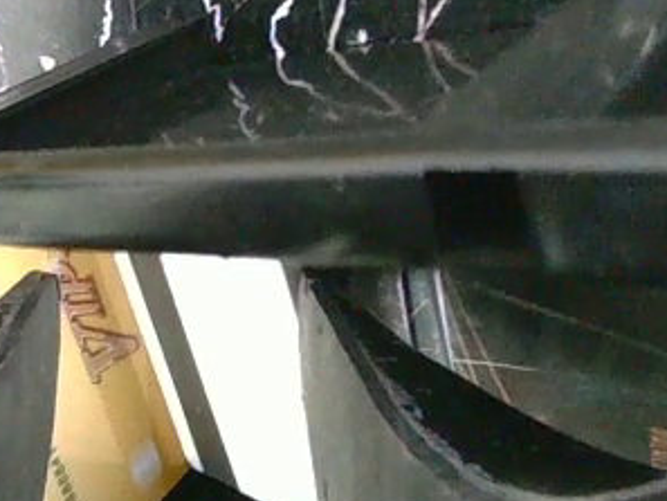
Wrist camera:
Prompt: How far from the spot at pixel [93, 194] is the spot at pixel [450, 324], in centimetres? Format: JSON
Response: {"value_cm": 9.8}

Prompt: How far from the spot at pixel [329, 246] is the spot at pixel [582, 472], in centimetres? Format: JSON
Response: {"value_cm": 2.6}

Prompt: How far from the spot at pixel [187, 75] is the spot at pixel [629, 360], in centimetres? Format: JSON
Response: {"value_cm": 9.0}

Prompt: Could you estimate how far the spot at pixel [304, 237] is from the camera, in centimetres? Format: JSON
Response: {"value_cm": 7.4}

